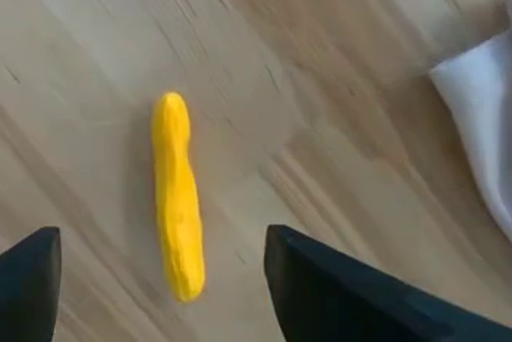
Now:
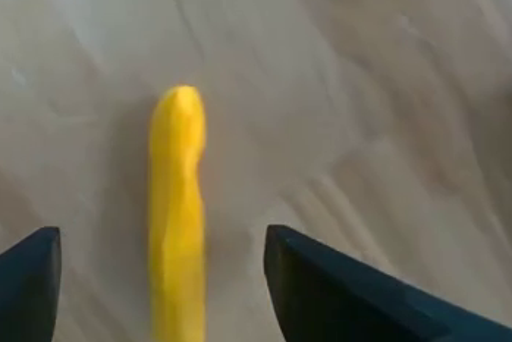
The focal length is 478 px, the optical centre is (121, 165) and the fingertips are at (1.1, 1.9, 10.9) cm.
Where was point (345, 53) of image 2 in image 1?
[286, 59]
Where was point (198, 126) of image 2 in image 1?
[184, 122]
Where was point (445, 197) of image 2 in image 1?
[378, 161]
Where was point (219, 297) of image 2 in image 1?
[213, 246]
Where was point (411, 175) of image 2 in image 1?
[348, 145]
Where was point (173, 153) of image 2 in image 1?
[169, 143]
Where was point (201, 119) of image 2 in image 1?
[186, 116]
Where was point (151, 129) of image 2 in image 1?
[152, 127]
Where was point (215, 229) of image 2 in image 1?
[206, 195]
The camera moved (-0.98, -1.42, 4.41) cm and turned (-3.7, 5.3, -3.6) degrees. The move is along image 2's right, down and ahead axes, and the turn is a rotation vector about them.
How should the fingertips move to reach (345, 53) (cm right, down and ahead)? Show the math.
Match in image 1: (286, 59)
Lens distortion: small
Corrected for the turn = (286, 59) rotated by (3.7, -5.3, 3.6) degrees = (247, 39)
Parallax in x = 247 - 345 = -98 px
Pixels from centre = 247 - 121 = 126 px
Depth = (focal length × move right - pixels from centre × move ahead) / parallax = (478 × (-0.98) - 126 × 4.41) / (-98) = (-468.44 - 555.66) / (-98) = -1024.1 / (-98) = 10.4 cm
Right of the camera = (x - centre x) × depth / focal length = (345 - 121) × 10.4 / 478 = 4.9 cm
Down from the camera = (y - centre y) × depth / focal length = (53 - 165) × 10.4 / 478 = -2.4 cm
From the fingertips = (right, down, depth) - fingertips = (4.9, -2.4, 10.4) - (1.1, 1.9, 10.9) = (3.8, -4.3, -0.5) cm
Between the fingers? no
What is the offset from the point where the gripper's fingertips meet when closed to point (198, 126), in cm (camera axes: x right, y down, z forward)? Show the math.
Match in image 1: (184, 122)
Lens distortion: small
Corrected for the turn = (184, 122) rotated by (3.7, -5.3, 3.6) degrees = (143, 94)
Parallax in x = 143 - 198 = -55 px
Pixels from centre = 143 - 121 = 22 px
Depth = (focal length × move right - pixels from centre × move ahead) / parallax = (478 × (-0.98) - 22 × 4.41) / (-55) = (-468.44 - 97.02) / (-55) = -565.46 / (-55) = 10.3 cm
Right of the camera = (x - centre x) × depth / focal length = (198 - 121) × 10.3 / 478 = 1.7 cm
Down from the camera = (y - centre y) × depth / focal length = (126 - 165) × 10.3 / 478 = -0.8 cm
From the fingertips = (right, down, depth) - fingertips = (1.7, -0.8, 10.3) - (1.1, 1.9, 10.9) = (0.6, -2.7, -0.6) cm
Between the fingers? no
